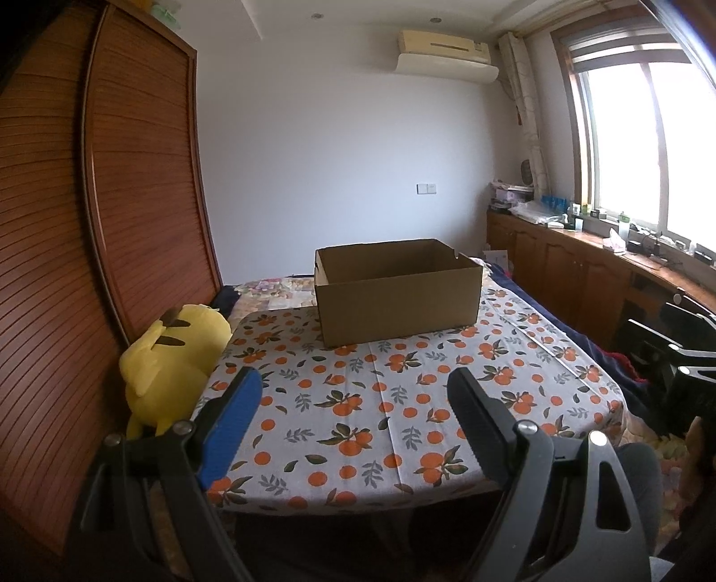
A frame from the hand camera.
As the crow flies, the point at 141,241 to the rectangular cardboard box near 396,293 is 81.7 cm.
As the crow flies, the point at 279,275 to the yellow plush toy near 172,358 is 183.3 cm.
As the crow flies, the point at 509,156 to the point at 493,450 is 275.3 cm.
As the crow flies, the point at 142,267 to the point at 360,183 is 178.0 cm.
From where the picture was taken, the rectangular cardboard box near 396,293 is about 46.1 cm away.
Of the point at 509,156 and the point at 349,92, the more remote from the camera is the point at 509,156.
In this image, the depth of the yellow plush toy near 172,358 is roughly 56.5 cm.
